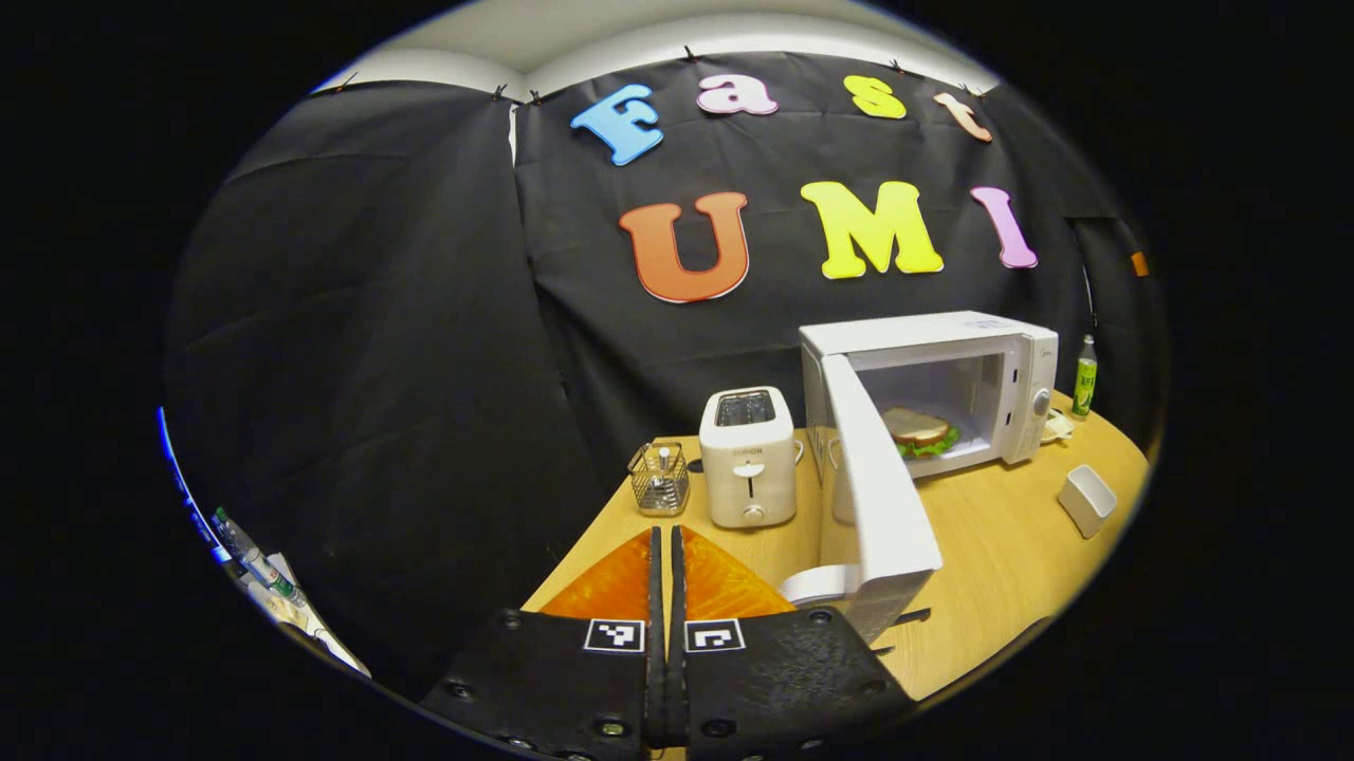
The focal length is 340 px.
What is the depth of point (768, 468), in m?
0.37
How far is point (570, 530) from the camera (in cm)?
77.6
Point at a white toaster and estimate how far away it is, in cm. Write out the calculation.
Location: (749, 447)
Endpoints: (702, 464), (795, 451)
Span in pixels = sqrt((795 - 702)^2 + (464 - 451)^2) = 94 px
Physical span: about 11.2 cm
Depth = focal length * physical span / span in pixels = 340 * 11.2 / 94 = 40.5 cm
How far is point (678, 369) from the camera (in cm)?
78.4
